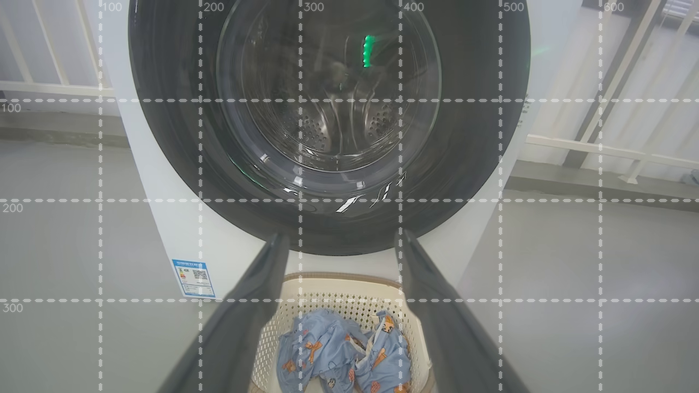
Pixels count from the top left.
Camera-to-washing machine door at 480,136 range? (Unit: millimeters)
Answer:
337 millimetres
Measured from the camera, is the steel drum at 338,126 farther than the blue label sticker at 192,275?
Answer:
no
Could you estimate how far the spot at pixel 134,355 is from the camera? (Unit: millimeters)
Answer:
460 millimetres
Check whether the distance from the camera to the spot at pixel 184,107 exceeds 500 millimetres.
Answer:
no
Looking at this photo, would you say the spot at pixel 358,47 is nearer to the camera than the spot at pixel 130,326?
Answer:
yes
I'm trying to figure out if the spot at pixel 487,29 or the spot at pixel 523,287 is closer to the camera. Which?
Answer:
the spot at pixel 487,29
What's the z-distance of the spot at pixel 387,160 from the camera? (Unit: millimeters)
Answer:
419 millimetres
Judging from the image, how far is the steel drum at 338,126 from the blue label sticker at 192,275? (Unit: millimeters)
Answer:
405 millimetres
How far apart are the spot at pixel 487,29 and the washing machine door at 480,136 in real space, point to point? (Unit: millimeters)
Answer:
120 millimetres
